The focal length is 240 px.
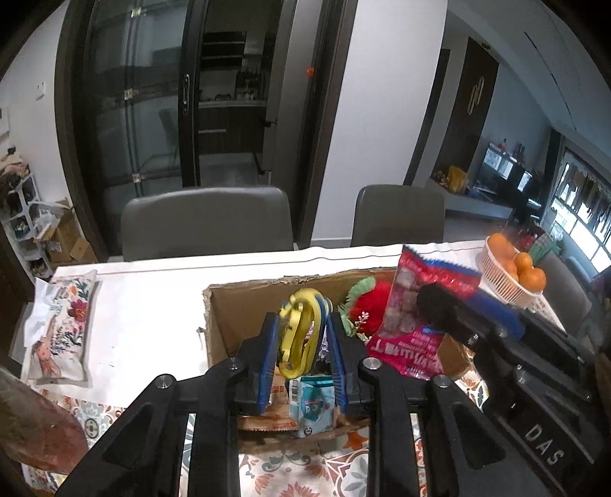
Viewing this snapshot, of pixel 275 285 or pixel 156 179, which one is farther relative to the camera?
pixel 156 179

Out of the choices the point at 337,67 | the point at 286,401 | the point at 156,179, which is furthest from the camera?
the point at 156,179

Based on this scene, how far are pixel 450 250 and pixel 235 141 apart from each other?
2.880 meters

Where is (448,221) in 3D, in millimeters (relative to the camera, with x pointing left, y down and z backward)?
(-1687, -451, -2322)

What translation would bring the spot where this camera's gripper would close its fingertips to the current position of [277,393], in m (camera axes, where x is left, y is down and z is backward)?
(0.027, 0.108, -0.092)

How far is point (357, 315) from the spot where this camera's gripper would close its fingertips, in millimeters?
126

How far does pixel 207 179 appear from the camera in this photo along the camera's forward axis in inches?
92.27

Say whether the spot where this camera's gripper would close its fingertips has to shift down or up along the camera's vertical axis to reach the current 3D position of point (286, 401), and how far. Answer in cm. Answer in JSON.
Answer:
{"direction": "down", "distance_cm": 11.7}

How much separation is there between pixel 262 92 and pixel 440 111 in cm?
224.5

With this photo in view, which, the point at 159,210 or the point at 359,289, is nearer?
the point at 359,289

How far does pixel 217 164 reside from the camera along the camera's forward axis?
265.5cm

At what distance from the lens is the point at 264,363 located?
8.1 cm

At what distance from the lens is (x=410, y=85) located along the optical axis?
96.1cm

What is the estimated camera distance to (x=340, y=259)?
49.5cm

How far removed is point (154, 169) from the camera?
107.7cm

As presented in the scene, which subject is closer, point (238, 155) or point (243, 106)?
point (243, 106)

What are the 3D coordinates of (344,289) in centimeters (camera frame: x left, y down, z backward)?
(-4.6, 3.2, -25.6)

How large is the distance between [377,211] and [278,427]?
0.523 metres

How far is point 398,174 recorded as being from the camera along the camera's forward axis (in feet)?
4.552

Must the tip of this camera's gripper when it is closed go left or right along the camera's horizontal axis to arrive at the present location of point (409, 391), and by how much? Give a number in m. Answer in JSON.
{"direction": "right", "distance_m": 0.037}

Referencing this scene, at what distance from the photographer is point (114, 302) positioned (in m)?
0.322

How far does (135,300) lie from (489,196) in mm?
3745

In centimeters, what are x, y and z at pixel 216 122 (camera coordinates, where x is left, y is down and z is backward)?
(108.4, -172.1, -243.5)

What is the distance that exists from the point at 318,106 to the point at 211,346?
1.265 meters

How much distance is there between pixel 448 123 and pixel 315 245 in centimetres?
211.9

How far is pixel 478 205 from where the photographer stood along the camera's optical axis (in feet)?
7.509

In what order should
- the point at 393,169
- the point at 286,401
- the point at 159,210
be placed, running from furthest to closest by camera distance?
the point at 393,169
the point at 159,210
the point at 286,401
